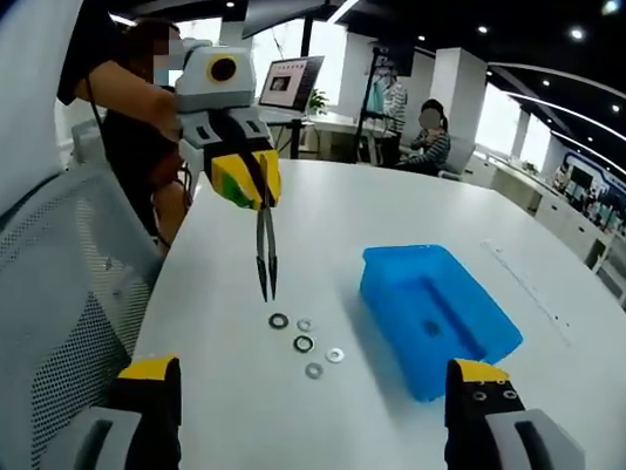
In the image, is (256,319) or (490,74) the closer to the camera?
(256,319)

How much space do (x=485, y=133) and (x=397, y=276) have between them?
17.819ft

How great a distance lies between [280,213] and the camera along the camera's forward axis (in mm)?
417

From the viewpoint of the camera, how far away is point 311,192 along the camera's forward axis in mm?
517

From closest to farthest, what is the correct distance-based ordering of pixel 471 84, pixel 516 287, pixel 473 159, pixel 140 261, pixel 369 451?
pixel 369 451, pixel 140 261, pixel 516 287, pixel 473 159, pixel 471 84

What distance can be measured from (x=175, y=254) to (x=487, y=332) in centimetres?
38.7

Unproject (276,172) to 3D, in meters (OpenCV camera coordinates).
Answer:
(-0.026, -0.044, 0.171)

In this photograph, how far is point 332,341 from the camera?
214 millimetres

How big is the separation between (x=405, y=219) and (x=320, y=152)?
2.557 metres

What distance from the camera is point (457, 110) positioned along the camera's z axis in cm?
328.0

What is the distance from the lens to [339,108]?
3991mm

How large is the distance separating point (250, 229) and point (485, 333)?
34.4 centimetres

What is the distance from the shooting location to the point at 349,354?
0.203 m

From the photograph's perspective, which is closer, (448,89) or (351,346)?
(351,346)

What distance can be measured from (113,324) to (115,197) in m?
0.144

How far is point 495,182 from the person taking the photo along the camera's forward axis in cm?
239.5

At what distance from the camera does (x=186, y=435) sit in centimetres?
11.7

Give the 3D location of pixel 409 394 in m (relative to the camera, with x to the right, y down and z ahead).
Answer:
(0.083, 0.136, 0.169)

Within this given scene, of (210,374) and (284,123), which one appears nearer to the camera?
(210,374)

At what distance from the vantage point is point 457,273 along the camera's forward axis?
0.259 metres

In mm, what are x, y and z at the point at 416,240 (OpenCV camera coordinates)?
(178, 8, 399)

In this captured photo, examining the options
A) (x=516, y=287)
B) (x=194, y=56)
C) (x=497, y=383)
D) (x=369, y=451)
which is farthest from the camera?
(x=516, y=287)

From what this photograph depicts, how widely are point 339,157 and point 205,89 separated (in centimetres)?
269.3
